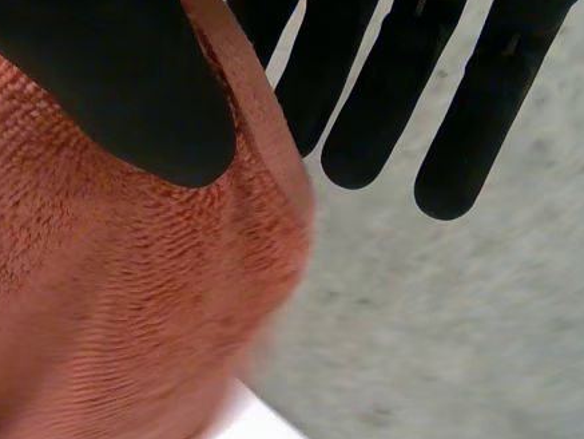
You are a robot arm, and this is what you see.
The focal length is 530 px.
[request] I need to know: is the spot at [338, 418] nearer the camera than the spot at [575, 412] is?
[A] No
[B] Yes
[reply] [A]
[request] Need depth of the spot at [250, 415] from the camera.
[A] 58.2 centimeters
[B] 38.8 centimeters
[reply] [A]
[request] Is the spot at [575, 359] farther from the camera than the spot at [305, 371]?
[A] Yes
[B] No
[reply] [B]
